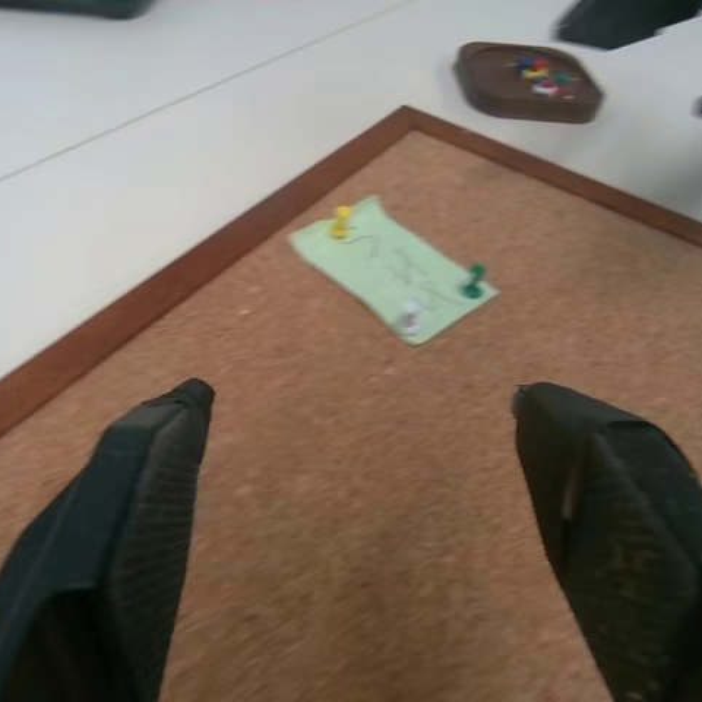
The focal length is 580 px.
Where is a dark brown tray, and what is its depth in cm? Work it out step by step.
Location: (495, 87)
Endpoints: (458, 76), (600, 89)
Size in pixels = √((600 - 458)² + (89 - 76)²) = 143 px
True size ≈ 9.1 cm
Depth = focal length · true size / size in pixels = 580 · 9.1 / 143 = 36.9 cm
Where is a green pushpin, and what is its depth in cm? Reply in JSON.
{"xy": [471, 291], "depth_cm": 23.2}
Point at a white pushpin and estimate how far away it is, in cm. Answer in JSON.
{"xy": [410, 310], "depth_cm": 21.9}
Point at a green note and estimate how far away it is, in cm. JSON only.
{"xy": [380, 263], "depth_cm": 23.9}
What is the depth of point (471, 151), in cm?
30.8
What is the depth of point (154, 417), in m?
0.083
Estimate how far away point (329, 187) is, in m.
0.273
